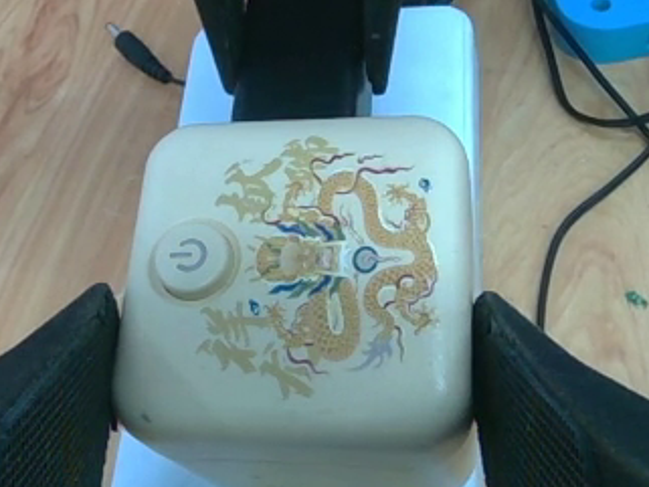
Operator: Determine whether the spot at x=441, y=172 is located at a distance greater than 0.06 metres from the camera.
Options: No | Yes
Robot: Yes
Operator: Compare the spot at x=100, y=144 with the spot at x=235, y=346: which one is closer to the camera?
Options: the spot at x=100, y=144 | the spot at x=235, y=346
Robot: the spot at x=235, y=346
Operator: Range to the spot at x=96, y=116?
Options: 0.493 metres | 0.295 metres | 0.176 metres
Robot: 0.295 metres
Operator: Depth reading at the spot at x=405, y=380?
Options: 0.193 metres | 0.127 metres | 0.084 metres | 0.055 metres
Robot: 0.127 metres
Operator: Estimate the distance between the camera and the spot at x=263, y=380.
Options: 0.214 metres | 0.130 metres | 0.581 metres | 0.353 metres
Robot: 0.130 metres
